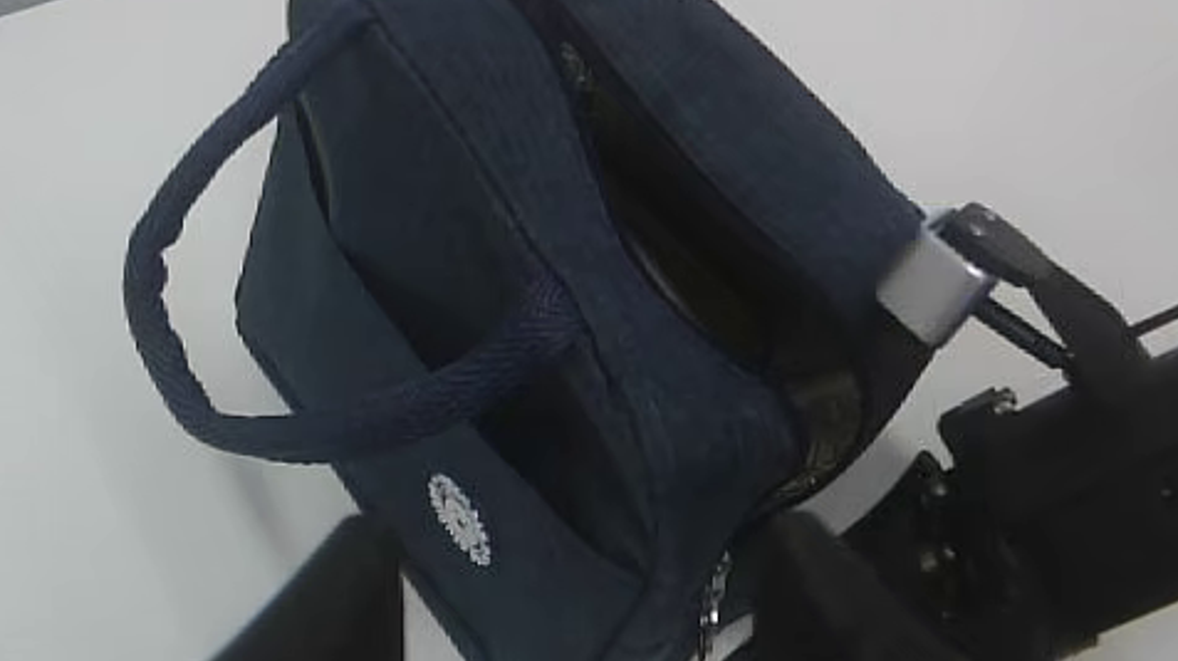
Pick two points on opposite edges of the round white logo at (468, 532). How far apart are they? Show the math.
True span ~ 2.9 cm
Edges: (433, 479), (488, 561)
Apparent span = sqrt((488 - 433)**2 + (561 - 479)**2) = 99 px
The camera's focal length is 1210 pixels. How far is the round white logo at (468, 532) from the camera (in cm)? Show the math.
Distance = focal length * true span / apparent span = 1210 * 2.9 / 99 = 35.4 cm
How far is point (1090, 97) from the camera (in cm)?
64.6
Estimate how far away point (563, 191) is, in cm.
30.3
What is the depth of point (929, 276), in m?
0.33
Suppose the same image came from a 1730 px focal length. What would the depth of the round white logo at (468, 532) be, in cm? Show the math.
Distance = focal length * true span / apparent span = 1730 * 2.9 / 99 = 50.7 cm
